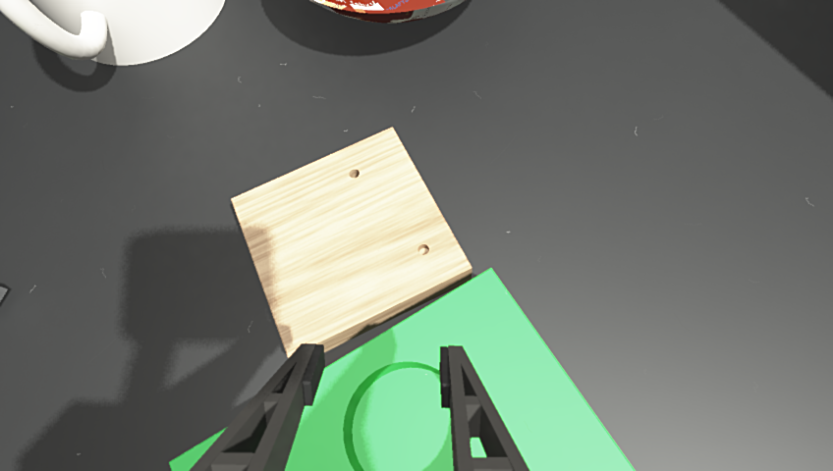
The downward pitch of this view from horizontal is 66°.
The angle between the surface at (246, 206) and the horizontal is 0°.
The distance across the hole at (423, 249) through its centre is 4 millimeters.
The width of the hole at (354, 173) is 4 millimeters.
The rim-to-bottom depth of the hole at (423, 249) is 4 millimeters.
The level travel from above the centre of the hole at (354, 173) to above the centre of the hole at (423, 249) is 44 millimeters.
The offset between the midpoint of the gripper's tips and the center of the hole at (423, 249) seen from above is 47 millimeters.
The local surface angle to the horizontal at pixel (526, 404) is 0°.
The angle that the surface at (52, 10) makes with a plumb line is 0°.
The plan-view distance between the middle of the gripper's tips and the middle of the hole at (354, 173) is 83 millimeters.
